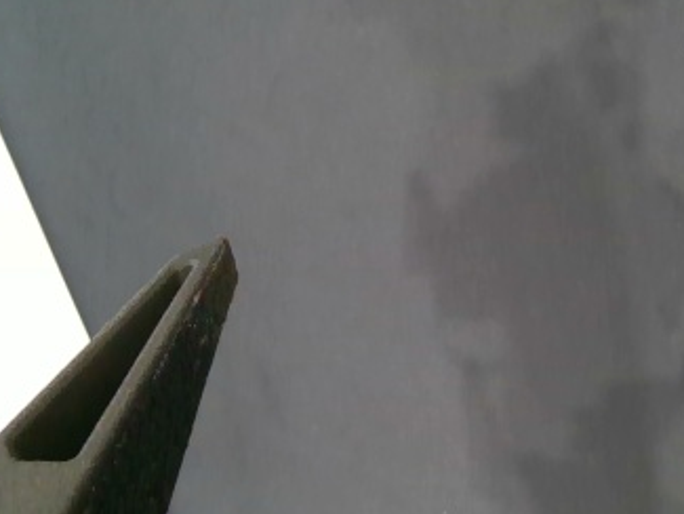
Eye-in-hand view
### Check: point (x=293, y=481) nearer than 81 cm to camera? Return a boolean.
true

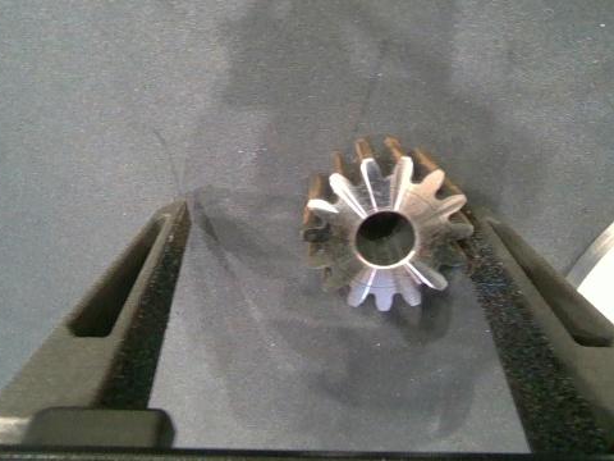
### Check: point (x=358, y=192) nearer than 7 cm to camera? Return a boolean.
false

